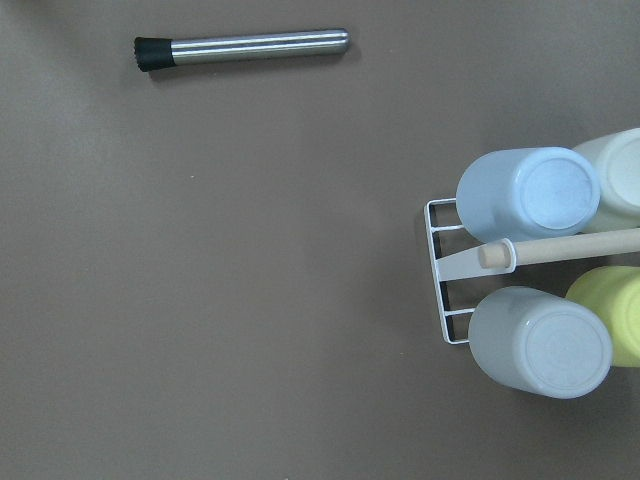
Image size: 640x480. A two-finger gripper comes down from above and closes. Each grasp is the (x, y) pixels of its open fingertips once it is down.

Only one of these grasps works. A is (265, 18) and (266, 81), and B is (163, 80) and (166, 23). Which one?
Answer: A

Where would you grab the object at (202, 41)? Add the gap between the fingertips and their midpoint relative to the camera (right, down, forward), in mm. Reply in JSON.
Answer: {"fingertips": [[243, 31], [247, 71]], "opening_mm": 43, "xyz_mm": [-75, -190, 462]}

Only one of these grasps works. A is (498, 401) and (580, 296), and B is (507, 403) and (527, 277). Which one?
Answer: A

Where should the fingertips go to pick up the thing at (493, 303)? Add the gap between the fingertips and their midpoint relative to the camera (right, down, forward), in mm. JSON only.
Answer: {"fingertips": [[532, 405], [559, 289]], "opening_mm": 77, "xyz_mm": [146, 67, 301]}

